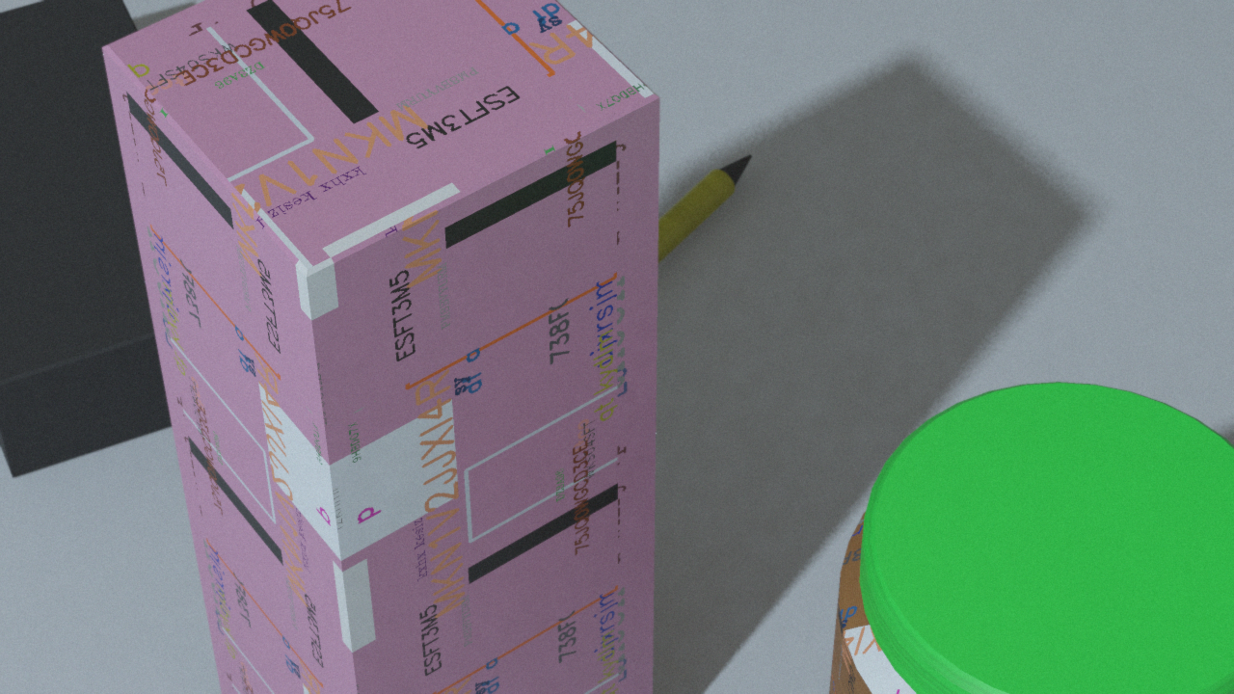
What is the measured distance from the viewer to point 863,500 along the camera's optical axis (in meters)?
0.727

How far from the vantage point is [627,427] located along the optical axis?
0.580 m

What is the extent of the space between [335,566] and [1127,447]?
152 millimetres

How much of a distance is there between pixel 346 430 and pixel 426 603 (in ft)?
0.214

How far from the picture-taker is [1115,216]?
0.792m

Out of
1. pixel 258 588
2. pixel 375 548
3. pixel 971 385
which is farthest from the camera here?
pixel 971 385

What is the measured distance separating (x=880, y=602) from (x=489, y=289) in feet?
0.297

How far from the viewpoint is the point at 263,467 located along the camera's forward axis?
22.17 inches

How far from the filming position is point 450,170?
0.504 m

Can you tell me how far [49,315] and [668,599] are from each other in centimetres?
16.9

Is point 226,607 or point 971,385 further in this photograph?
point 971,385

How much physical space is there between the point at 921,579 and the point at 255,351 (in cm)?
12.9

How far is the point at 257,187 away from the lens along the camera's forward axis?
50.1 centimetres

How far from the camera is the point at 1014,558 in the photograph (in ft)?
1.724

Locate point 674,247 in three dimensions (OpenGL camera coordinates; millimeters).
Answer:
(15, 27, -779)

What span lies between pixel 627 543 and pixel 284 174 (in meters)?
0.141

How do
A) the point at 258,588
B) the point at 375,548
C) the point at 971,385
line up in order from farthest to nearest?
1. the point at 971,385
2. the point at 258,588
3. the point at 375,548

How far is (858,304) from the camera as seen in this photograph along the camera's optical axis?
771 millimetres

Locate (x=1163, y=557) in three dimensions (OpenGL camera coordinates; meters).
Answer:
(0.099, -0.038, -0.526)

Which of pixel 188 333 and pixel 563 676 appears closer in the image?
pixel 188 333

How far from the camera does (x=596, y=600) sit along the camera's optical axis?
616mm

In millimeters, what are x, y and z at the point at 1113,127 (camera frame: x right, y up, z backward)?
(140, 62, -815)
